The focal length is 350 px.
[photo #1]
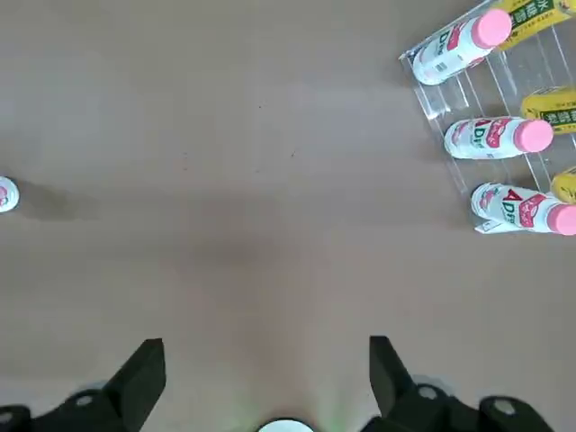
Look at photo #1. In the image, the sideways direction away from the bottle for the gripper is left.
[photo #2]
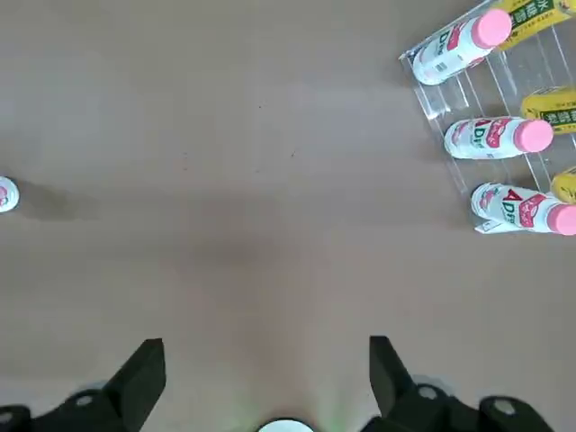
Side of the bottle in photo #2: right.
